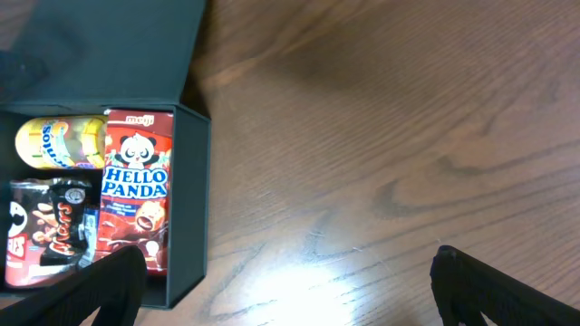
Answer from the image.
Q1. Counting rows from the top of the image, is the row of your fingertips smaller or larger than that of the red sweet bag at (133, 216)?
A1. The row number is larger for the fingertips.

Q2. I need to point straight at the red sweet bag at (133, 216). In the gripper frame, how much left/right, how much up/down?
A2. It's 13.8 cm to the left and 8.2 cm down.

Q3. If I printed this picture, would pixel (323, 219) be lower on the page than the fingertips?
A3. No.

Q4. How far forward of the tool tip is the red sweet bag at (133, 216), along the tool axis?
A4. Roughly 14.4 cm ahead of the tips.

